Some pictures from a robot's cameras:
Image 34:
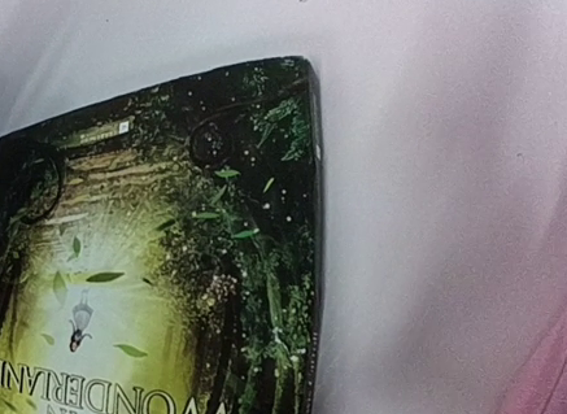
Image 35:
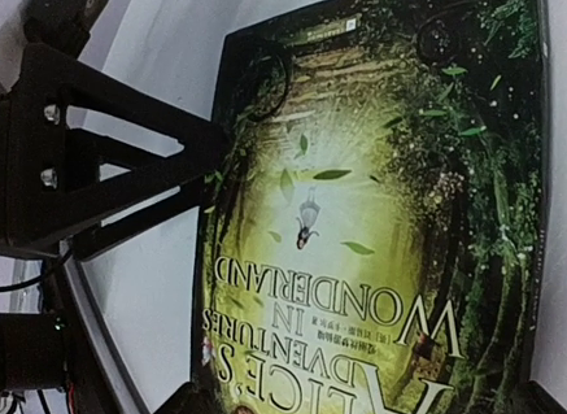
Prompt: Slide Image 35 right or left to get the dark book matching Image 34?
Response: left

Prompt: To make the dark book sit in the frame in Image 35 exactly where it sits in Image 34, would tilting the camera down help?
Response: no

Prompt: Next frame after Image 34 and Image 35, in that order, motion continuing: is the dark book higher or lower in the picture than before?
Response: higher

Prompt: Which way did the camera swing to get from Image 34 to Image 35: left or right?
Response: left

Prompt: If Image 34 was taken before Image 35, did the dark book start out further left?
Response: yes

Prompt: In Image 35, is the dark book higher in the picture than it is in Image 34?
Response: yes

